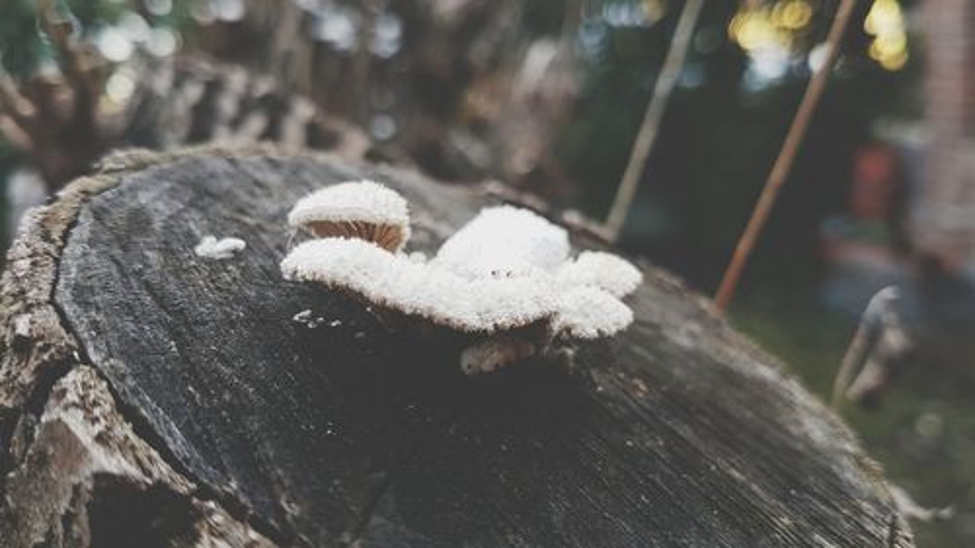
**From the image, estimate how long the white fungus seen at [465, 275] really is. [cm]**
5.2 cm

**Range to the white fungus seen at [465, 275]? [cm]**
15.6 cm

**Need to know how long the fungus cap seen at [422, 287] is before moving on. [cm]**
3.7 cm

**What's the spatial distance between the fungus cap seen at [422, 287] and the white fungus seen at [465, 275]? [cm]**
2.2 cm

